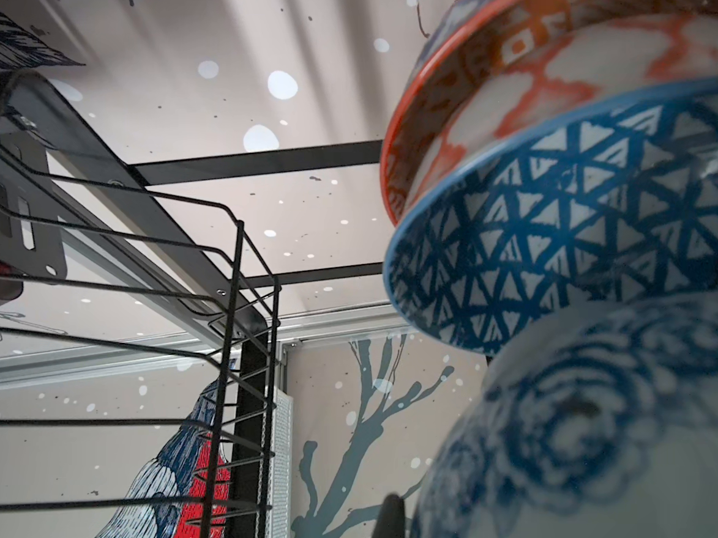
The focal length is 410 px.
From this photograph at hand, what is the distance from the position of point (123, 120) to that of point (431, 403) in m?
0.491

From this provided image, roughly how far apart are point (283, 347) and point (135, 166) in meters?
0.503

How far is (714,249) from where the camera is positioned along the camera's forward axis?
0.381ft

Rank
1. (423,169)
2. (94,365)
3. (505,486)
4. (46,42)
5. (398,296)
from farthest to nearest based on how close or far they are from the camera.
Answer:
(94,365), (46,42), (398,296), (423,169), (505,486)

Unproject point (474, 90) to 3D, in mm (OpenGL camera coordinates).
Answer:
(27, 38, -91)

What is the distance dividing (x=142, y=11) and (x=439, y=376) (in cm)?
52.6

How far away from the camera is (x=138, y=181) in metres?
0.198

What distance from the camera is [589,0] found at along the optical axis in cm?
7.6

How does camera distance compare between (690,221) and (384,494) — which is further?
(384,494)

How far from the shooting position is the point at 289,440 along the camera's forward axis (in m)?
0.587

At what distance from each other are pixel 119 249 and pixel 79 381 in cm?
40.3

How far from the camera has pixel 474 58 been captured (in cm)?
8.8

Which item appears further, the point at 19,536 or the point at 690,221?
the point at 19,536

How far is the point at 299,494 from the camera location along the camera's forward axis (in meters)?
0.597

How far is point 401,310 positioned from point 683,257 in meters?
0.098

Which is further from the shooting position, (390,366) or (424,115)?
(390,366)

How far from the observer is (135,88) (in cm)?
33.8

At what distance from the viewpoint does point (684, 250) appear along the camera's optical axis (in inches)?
4.85

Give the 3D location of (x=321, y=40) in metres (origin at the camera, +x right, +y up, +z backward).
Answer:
(-0.024, 0.150, -0.299)

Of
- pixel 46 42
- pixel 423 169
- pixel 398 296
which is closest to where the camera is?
pixel 423 169

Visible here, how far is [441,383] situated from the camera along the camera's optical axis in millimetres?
619

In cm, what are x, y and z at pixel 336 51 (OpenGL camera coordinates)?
(-1.4, 14.6, -30.6)

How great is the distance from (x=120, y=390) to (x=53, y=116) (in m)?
0.650
